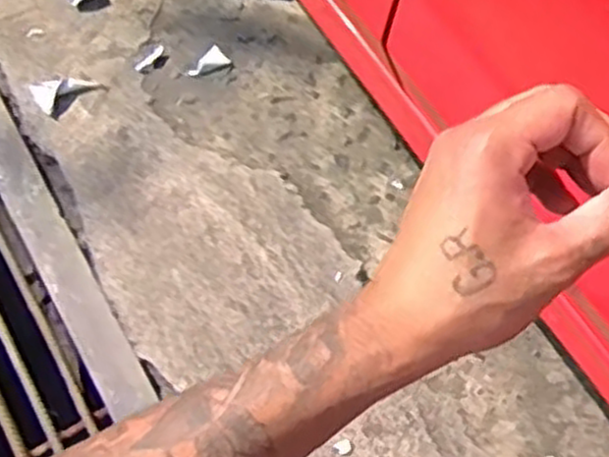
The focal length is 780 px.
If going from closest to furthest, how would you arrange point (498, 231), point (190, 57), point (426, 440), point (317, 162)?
point (498, 231)
point (426, 440)
point (317, 162)
point (190, 57)

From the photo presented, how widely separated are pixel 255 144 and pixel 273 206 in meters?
0.088

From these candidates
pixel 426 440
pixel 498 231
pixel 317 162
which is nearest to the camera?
pixel 498 231

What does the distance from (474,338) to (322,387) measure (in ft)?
0.198

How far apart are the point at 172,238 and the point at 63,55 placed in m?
0.274

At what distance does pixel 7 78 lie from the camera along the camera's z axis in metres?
0.942

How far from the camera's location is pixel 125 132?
896 mm

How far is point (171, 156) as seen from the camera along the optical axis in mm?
882

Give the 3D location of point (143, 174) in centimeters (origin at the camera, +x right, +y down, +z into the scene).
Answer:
(-17.3, -5.8, 87.3)

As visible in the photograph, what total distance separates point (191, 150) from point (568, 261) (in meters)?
0.652

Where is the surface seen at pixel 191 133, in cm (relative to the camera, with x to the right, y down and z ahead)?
(-12.4, -10.5, 88.9)

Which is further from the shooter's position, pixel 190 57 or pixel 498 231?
pixel 190 57

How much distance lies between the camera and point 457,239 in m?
0.279

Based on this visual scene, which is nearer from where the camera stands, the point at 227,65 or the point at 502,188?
the point at 502,188

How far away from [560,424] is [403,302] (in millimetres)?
523

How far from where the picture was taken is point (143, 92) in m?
0.917

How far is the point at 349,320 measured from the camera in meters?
0.301

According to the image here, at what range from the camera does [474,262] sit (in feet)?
0.908

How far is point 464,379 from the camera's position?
77.6 cm

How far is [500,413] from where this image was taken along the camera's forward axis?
75.4 centimetres

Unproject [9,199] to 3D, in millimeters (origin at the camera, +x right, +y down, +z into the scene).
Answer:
(-321, -31, 884)

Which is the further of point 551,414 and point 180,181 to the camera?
point 180,181

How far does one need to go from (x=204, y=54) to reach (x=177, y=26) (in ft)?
0.207
